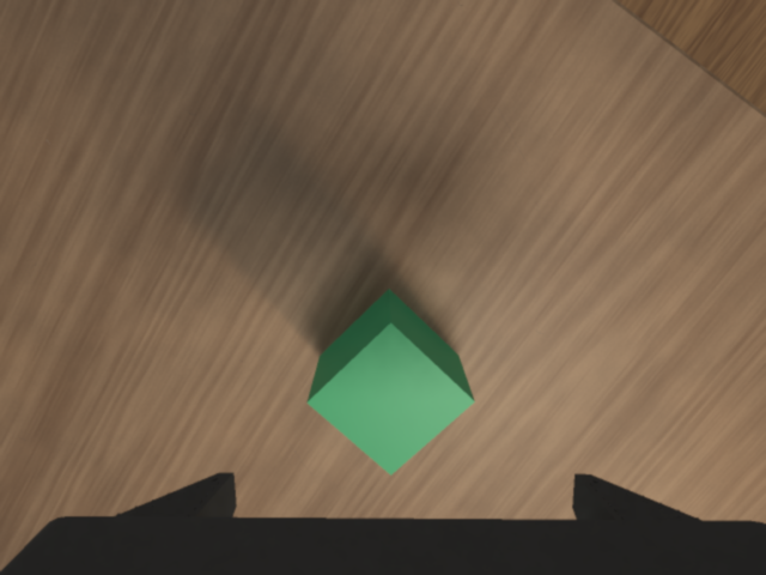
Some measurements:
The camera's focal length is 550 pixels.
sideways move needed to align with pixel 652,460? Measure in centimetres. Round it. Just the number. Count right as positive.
+12

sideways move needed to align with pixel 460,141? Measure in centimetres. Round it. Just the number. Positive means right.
+2

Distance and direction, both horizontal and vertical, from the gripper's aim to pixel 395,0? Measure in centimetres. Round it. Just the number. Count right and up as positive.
[+0, +15]

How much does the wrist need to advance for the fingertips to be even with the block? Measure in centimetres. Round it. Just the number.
6

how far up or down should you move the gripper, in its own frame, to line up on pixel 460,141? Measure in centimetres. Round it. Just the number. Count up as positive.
+10

